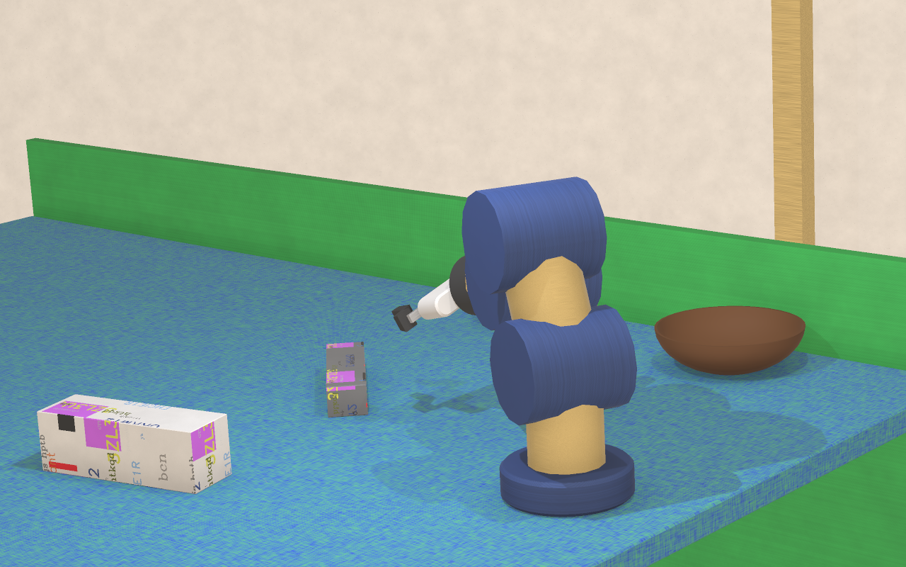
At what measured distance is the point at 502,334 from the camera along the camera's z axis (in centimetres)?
210.3

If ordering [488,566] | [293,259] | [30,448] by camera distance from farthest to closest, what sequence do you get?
[293,259] → [30,448] → [488,566]

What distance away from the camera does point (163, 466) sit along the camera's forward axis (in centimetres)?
222.1

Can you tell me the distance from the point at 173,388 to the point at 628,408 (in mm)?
559

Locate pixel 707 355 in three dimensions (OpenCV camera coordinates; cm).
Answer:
(29.3, 8.3, 246.6)

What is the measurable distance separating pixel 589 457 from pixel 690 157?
2.866 meters

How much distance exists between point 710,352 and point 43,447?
75.8 centimetres

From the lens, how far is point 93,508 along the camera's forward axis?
2183 millimetres

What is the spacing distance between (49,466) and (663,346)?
72.5cm

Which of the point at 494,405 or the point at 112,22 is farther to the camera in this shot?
the point at 112,22

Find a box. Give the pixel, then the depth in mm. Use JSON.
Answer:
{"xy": [135, 443], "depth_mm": 2231}

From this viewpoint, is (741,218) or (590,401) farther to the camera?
(741,218)

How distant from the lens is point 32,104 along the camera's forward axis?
524.2cm

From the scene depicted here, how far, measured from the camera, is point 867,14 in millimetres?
4736

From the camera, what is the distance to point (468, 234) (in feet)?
7.039

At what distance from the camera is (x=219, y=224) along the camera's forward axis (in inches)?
129.24

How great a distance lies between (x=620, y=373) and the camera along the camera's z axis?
208.7 cm

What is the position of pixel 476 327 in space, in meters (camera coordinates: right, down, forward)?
(0.030, 0.056, 2.773)
